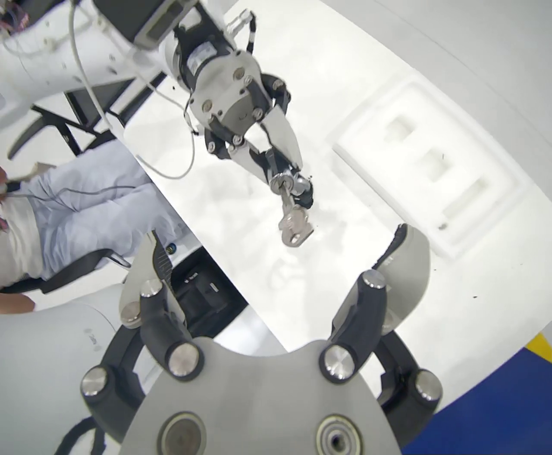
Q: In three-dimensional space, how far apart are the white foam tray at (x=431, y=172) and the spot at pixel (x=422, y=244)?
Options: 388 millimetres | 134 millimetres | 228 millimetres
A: 388 millimetres
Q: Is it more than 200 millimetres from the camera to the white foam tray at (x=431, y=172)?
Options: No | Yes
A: Yes
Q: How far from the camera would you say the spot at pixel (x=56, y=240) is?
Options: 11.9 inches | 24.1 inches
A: 24.1 inches
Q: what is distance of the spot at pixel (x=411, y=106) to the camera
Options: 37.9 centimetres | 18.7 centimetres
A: 37.9 centimetres
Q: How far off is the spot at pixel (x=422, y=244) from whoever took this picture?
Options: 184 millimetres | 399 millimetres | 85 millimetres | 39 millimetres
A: 85 millimetres
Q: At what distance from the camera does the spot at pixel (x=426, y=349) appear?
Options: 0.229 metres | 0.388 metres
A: 0.388 metres
